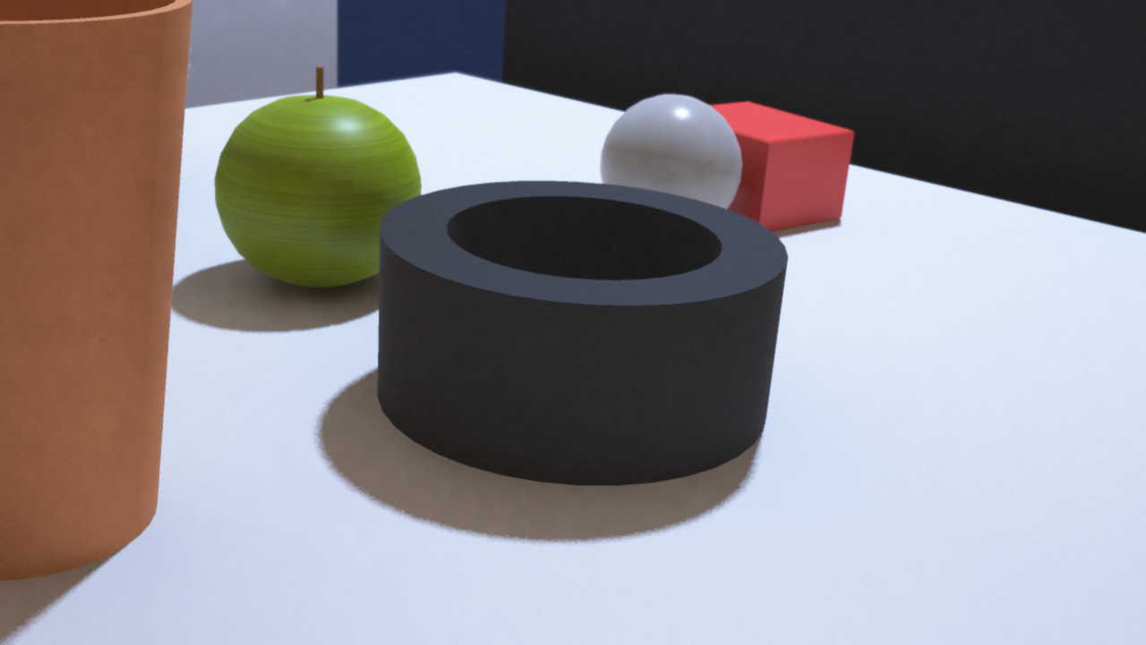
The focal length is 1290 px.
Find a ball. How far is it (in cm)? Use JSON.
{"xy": [673, 150], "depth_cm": 48.7}
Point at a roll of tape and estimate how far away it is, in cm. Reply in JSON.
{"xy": [577, 342], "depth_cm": 30.6}
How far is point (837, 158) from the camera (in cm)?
55.0
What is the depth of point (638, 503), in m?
0.31
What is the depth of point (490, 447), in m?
0.32
